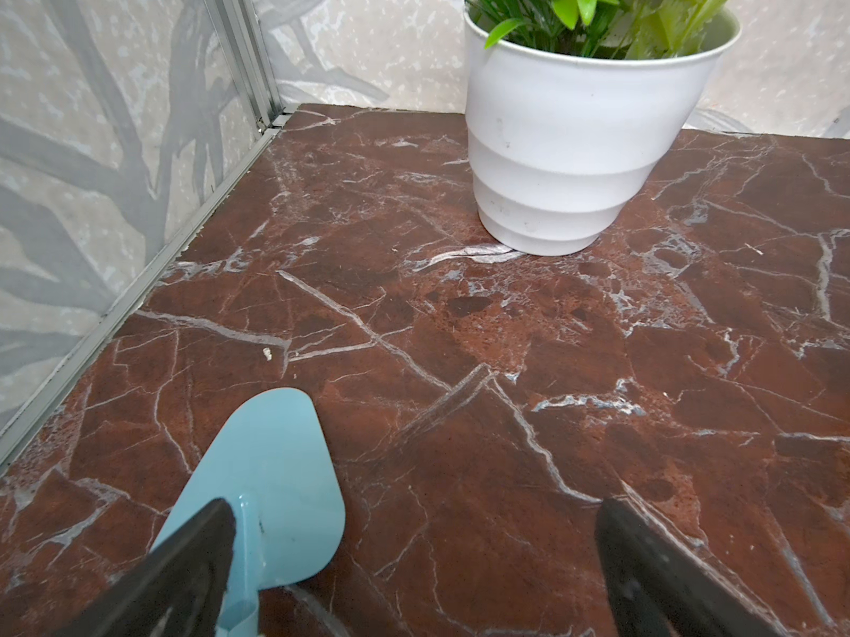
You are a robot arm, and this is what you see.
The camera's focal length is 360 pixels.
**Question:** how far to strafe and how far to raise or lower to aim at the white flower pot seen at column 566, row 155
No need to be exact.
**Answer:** Right 7 centimetres, then up 7 centimetres.

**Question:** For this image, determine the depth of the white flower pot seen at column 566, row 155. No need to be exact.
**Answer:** Roughly 17 centimetres.

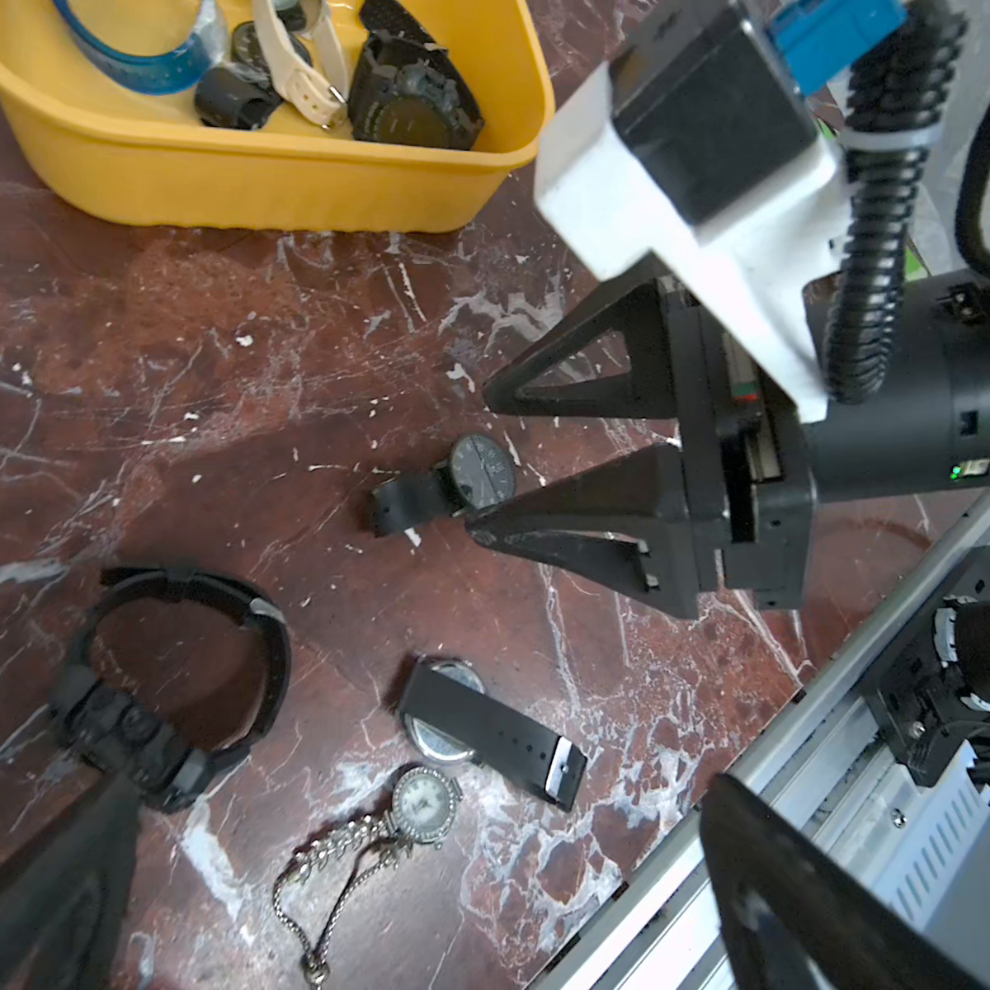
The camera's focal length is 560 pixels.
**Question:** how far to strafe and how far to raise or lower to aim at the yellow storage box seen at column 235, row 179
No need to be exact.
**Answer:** Left 8 centimetres, then up 9 centimetres.

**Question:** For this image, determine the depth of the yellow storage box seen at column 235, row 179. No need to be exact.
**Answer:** Roughly 22 centimetres.

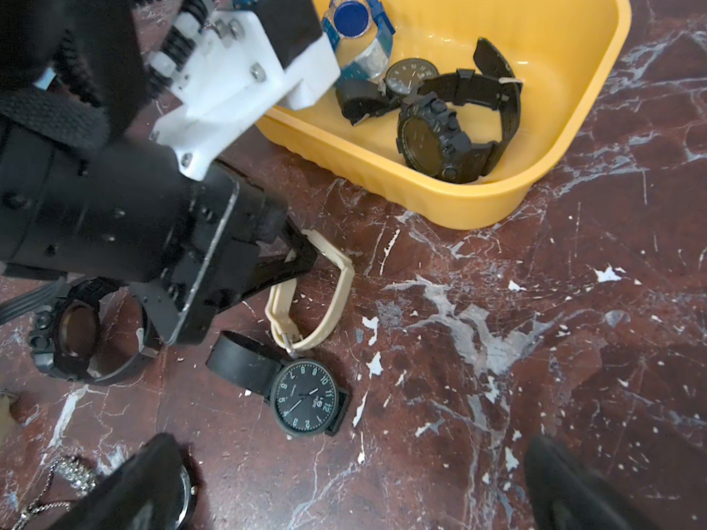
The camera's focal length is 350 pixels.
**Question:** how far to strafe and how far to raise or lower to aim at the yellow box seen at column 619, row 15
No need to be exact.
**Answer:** Right 14 centimetres, then up 11 centimetres.

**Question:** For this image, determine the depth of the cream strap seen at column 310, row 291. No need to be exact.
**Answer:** Roughly 24 centimetres.

